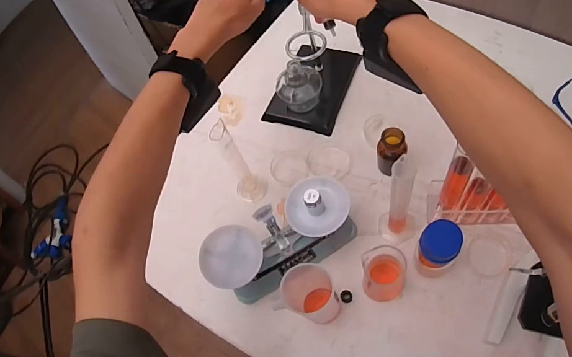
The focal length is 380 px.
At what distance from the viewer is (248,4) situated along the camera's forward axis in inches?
15.71

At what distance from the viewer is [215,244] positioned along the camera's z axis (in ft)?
1.53

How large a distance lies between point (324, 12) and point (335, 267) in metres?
0.34

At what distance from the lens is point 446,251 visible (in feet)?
1.34

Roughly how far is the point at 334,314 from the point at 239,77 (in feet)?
1.61

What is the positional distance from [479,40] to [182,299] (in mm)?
744

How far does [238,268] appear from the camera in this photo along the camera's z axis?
0.45 meters

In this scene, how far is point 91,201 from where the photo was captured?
288 millimetres

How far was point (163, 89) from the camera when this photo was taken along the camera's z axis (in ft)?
1.13

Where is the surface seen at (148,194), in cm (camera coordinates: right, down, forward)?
(-12.4, 1.7, 32.8)

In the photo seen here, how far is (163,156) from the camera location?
0.35 metres

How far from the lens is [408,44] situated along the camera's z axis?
25.3cm

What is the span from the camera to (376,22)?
27.1 centimetres

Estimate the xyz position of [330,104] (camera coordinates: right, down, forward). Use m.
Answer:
(0.077, -0.127, 0.646)

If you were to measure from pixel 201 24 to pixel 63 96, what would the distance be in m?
1.93

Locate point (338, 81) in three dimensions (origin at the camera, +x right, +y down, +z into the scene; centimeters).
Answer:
(9.4, -17.4, 66.2)
